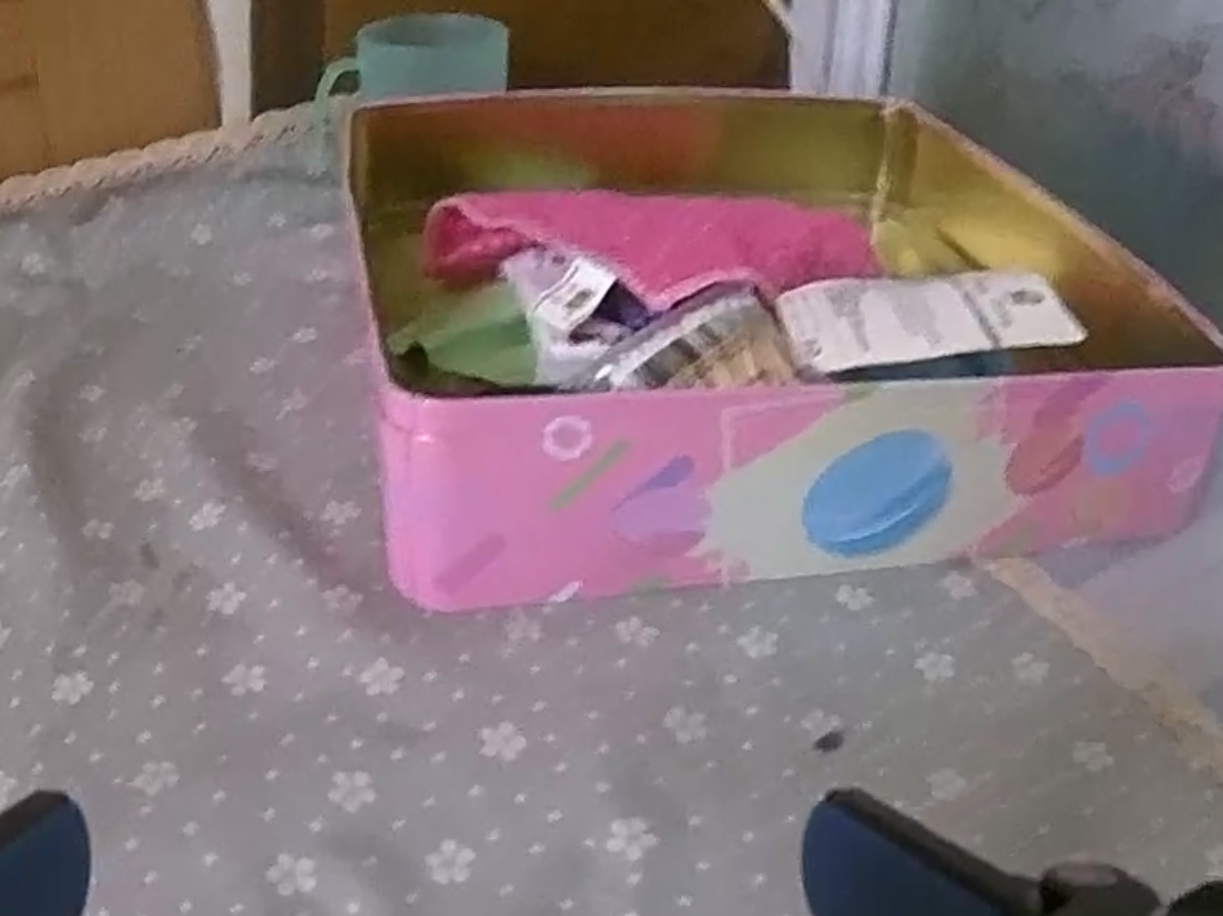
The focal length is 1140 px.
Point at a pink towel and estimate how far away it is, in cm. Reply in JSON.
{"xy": [666, 246], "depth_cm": 42.1}
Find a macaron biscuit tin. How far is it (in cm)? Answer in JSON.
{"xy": [548, 496], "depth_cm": 32.4}
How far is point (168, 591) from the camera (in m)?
0.355
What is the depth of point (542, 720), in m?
0.312
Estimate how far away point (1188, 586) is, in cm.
35.1
